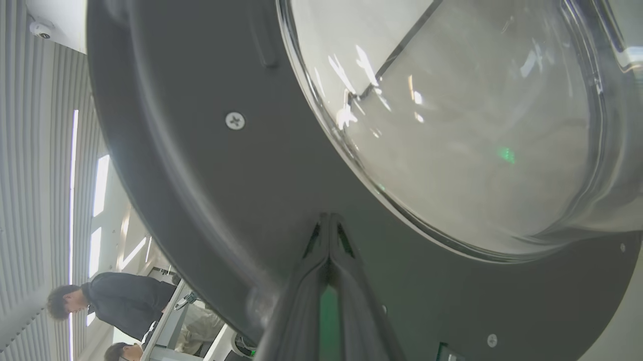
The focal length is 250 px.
Distance of pixel (x=38, y=182) from the lens in cm? Roughly is fine.
176
